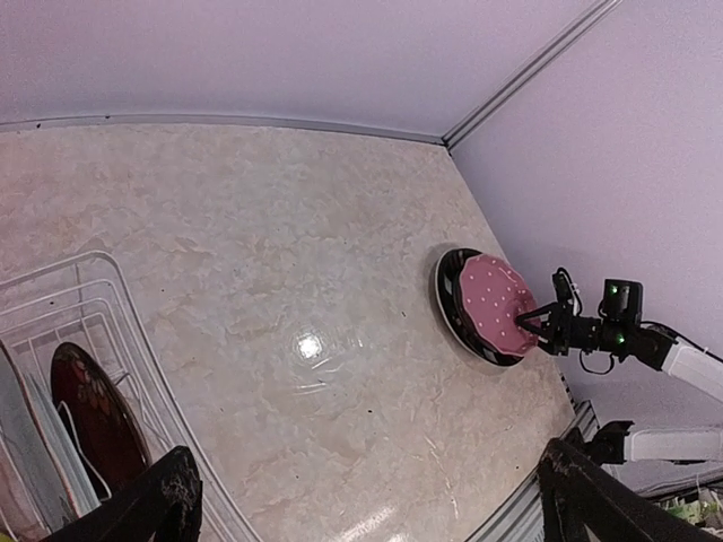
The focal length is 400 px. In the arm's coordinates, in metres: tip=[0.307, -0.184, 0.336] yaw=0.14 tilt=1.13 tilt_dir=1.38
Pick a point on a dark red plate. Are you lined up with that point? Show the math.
Dark red plate: pixel (97, 420)
Going straight down, the gripper lands at: (180, 480)
Offset right in the picture ≈ -0.083 m
Offset up in the picture ≈ 0.032 m
Picture right, in the arm's axes = (cos(yaw), sin(yaw)) = (cos(0.14), sin(0.14)) = (0.990, 0.140)
Picture up, in the arm's axes = (-sin(yaw), cos(yaw)) = (-0.140, 0.990)
Move = offset right · picture right + offset up · picture up = -0.083 · (0.990, 0.140) + 0.032 · (-0.140, 0.990) = (-0.087, 0.020) m
Goal = tip + move = (0.307, -0.184) + (-0.087, 0.020) = (0.220, -0.164) m
Distance to move = √((-0.087)² + 0.020²) = 0.089 m
Lined up (within 0.02 m)? 0.089 ≥ 0.02, so no
